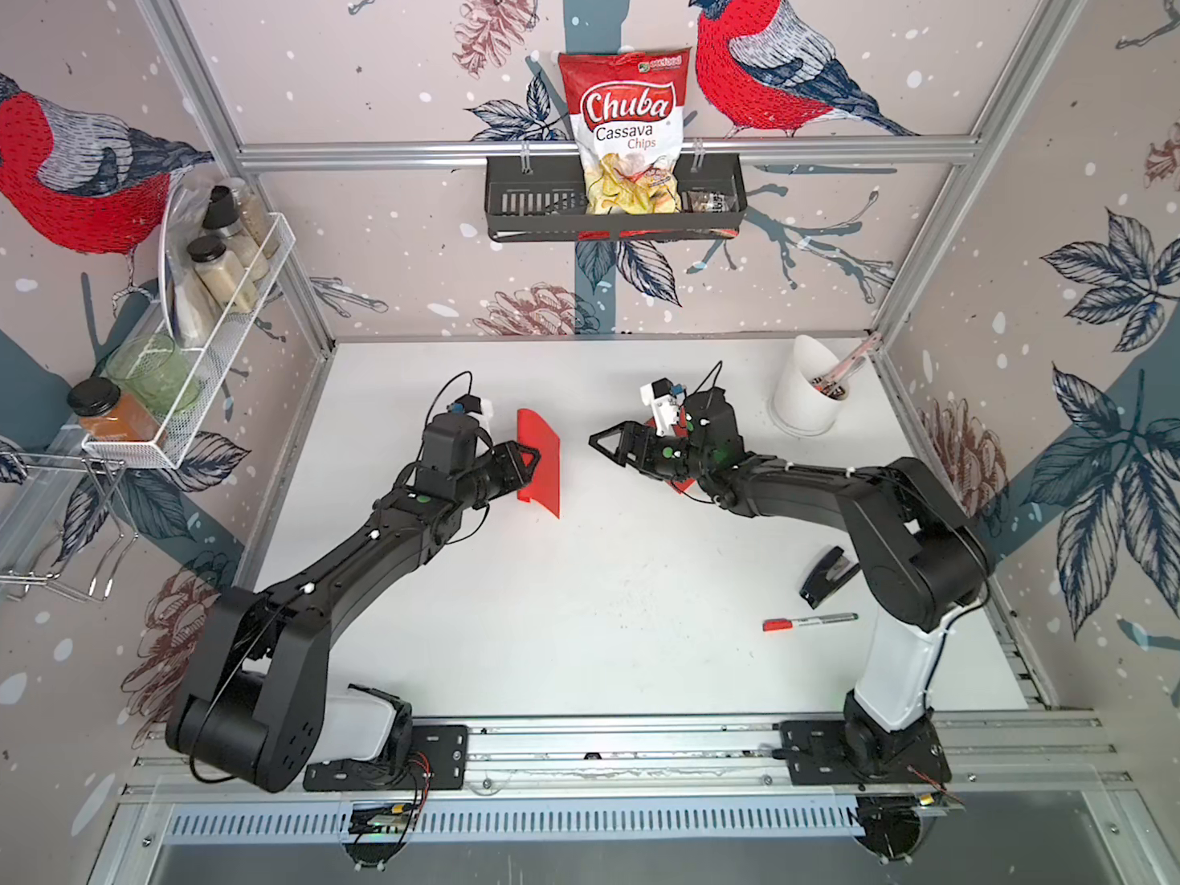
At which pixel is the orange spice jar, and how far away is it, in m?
(106, 412), 0.605 m
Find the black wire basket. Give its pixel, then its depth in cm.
(528, 198), 95.6 cm
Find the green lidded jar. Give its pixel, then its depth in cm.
(149, 363), 72.6 cm
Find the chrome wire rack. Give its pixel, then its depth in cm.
(33, 519), 57.1 cm
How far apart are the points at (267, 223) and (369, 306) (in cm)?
34.3
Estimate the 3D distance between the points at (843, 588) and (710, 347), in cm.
57.5
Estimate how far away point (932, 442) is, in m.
1.110
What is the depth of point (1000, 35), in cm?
83.2
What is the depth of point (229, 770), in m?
0.421
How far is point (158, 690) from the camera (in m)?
0.790
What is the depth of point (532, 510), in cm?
86.1
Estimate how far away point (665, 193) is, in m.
0.892
